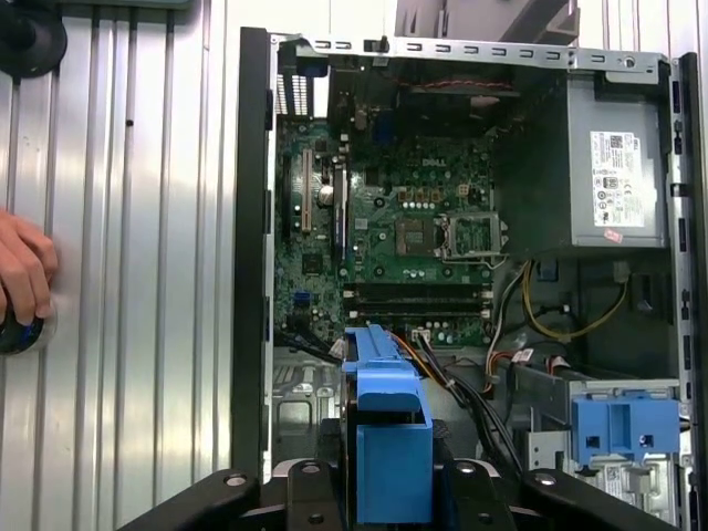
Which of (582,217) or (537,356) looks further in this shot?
(537,356)

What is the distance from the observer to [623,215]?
1.144ft

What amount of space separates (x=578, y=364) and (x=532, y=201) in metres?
0.178

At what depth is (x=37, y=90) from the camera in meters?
0.475

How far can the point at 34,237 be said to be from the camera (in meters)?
0.434

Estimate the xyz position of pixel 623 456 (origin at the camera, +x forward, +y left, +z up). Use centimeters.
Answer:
(33.3, -20.8, -14.2)

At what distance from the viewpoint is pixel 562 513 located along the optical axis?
0.338 feet

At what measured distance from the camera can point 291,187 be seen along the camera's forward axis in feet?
1.533

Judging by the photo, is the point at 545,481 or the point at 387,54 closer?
the point at 545,481

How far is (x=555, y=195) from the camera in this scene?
0.368m

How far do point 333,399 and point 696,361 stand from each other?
0.282 metres

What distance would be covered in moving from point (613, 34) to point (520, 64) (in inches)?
12.07

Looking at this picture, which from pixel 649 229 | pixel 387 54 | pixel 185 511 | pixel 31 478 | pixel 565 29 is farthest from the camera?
pixel 565 29

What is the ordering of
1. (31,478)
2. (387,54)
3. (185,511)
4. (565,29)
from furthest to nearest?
(565,29)
(31,478)
(387,54)
(185,511)

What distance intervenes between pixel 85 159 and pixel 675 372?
59.7 cm

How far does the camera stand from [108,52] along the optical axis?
483mm

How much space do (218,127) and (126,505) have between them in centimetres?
41.3

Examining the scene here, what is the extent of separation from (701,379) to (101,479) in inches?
21.95

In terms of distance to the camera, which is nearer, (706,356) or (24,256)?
(706,356)

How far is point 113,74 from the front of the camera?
48.2cm

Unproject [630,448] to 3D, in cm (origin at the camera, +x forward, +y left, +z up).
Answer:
(32.6, -20.9, -13.3)

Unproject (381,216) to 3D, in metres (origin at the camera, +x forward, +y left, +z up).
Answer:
(0.477, -0.031, 0.060)

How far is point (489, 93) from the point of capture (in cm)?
34.3
